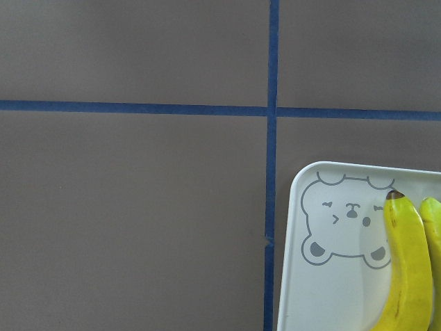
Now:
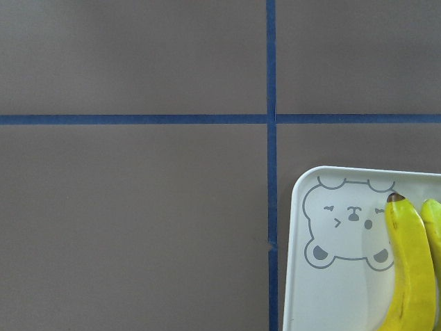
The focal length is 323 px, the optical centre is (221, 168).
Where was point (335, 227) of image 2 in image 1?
[333, 223]
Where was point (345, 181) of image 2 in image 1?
[344, 177]
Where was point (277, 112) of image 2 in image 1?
[278, 105]
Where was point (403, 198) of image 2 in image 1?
[403, 196]
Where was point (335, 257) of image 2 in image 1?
[332, 254]
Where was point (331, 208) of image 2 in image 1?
[330, 204]
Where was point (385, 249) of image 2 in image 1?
[382, 247]
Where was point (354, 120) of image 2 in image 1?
[355, 116]
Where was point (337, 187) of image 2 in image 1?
[336, 183]
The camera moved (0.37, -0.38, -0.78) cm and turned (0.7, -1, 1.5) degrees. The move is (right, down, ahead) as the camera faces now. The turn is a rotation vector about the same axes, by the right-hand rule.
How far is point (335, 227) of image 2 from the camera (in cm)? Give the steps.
Same point in image 1: (333, 223)
Lens distortion: small
Corrected for the turn = (333, 223) rotated by (-0.7, 1, -1.5) degrees = (341, 224)
Shift in x = 341 - 335 = 6 px, too small to triangulate
Depth by eye ≈ 34.8 cm
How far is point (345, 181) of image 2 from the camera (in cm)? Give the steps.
Same point in image 1: (344, 177)
Lens distortion: small
Corrected for the turn = (344, 177) rotated by (-0.7, 1, -1.5) degrees = (351, 178)
Shift in x = 351 - 345 = 6 px, too small to triangulate
Depth by eye ≈ 34.8 cm
